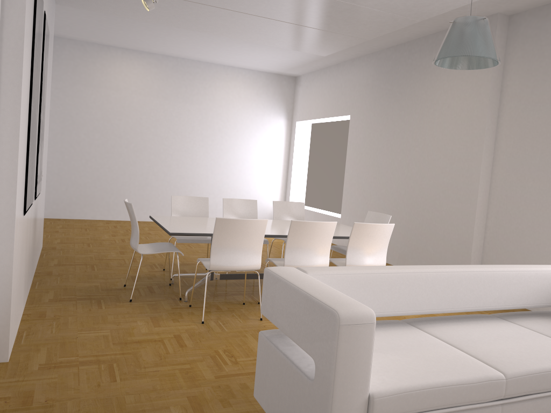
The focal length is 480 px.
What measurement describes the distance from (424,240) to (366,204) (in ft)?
5.22

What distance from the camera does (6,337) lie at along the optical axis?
305 centimetres

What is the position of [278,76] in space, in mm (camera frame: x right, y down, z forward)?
(68, -2770, 10967)

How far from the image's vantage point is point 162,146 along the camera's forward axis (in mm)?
10087

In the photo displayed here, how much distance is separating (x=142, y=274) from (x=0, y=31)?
3314 millimetres

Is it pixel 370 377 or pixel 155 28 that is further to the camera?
pixel 155 28

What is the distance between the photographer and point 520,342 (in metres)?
2.67

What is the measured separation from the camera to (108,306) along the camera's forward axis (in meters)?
4.34

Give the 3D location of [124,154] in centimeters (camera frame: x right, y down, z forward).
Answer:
(-310, -87, 980)

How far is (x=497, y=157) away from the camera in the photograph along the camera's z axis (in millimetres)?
5983

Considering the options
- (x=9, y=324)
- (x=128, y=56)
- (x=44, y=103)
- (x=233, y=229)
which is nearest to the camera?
(x=9, y=324)

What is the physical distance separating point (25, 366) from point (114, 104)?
7.43m

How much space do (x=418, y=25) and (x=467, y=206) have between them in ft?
8.50

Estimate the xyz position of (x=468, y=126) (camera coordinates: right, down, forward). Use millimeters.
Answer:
(2512, -910, 6212)

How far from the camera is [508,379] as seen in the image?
7.36 ft

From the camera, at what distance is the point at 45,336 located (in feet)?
11.6

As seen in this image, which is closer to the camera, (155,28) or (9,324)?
(9,324)

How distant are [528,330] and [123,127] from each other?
337 inches

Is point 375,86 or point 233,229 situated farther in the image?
point 375,86

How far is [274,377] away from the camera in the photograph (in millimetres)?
2376

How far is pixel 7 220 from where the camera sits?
9.81 feet

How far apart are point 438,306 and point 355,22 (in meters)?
4.41

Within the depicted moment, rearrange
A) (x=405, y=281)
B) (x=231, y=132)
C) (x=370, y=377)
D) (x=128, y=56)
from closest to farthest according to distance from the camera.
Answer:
1. (x=370, y=377)
2. (x=405, y=281)
3. (x=128, y=56)
4. (x=231, y=132)
